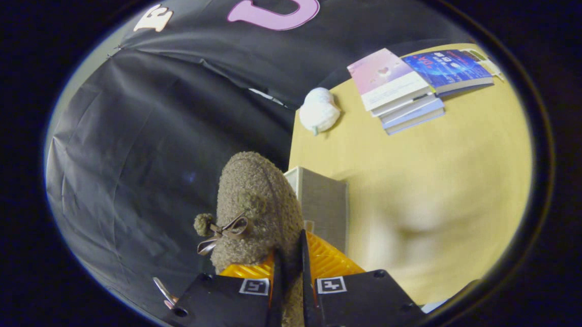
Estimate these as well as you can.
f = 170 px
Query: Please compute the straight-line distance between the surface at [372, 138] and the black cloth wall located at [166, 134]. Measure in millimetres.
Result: About 682mm.
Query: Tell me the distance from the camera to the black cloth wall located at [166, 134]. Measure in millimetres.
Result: About 488mm.
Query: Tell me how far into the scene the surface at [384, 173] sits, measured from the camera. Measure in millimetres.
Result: About 336mm.
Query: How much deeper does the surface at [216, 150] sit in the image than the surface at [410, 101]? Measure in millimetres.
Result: About 357mm.
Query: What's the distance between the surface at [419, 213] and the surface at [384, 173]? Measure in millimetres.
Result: About 134mm.
